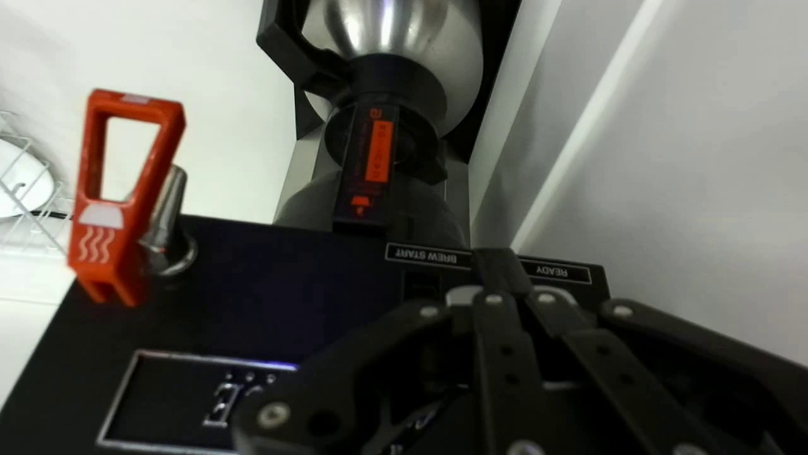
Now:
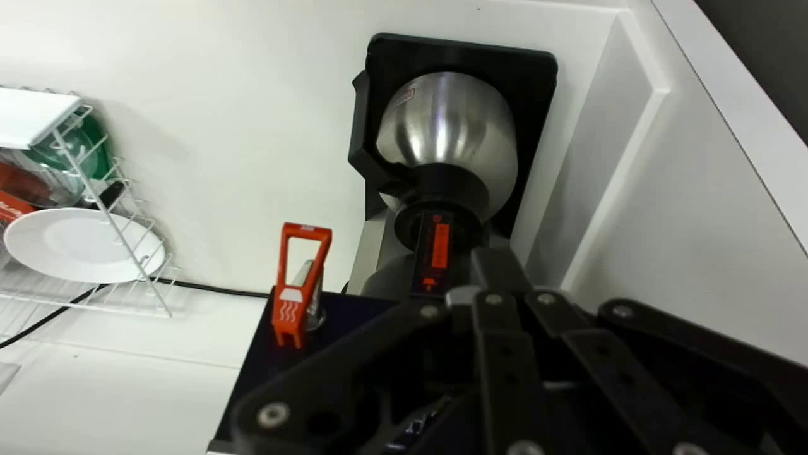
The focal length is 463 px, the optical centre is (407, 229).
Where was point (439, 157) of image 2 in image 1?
[384, 45]
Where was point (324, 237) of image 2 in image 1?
[168, 116]
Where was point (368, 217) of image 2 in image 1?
[300, 136]
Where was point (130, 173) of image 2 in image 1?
out of view
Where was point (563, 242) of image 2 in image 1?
[531, 166]
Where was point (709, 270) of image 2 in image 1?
[754, 184]
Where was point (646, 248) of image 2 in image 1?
[647, 164]
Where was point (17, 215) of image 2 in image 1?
out of view
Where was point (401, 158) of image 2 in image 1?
[333, 45]
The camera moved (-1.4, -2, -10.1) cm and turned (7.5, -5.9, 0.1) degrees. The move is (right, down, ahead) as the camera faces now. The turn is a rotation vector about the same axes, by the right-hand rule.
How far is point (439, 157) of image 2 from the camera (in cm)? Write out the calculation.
In image 1: (384, 45)
Lens distortion: small
With the camera's turn undone = (384, 45) rotated by (-7.5, 5.9, -0.1) degrees = (431, 112)
Shift in y = 112 - 157 = -45 px
Pixels from centre = 112 - 229 = -117 px
Depth = (focal length · move down - pixels from centre · move ahead) / shift = (463 · (-2) - (-117) · (-10.1)) / (-45) = (-926 - 1181.7) / (-45) = -2107.7 / (-45) = 46.8 cm
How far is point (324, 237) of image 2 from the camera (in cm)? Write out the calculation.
In image 1: (168, 116)
Lens distortion: small
With the camera's turn undone = (168, 116) rotated by (-7.5, 5.9, -0.1) degrees = (230, 183)
Shift in x = 230 - 324 = -94 px
Pixels from centre = 230 - 407 = -177 px
Depth = (focal length · move right - pixels from centre · move ahead) / shift = (463 · (-1.4) - (-177) · (-10.1)) / (-94) = (-648.2 - 1787.7) / (-94) = -2435.9 / (-94) = 25.9 cm
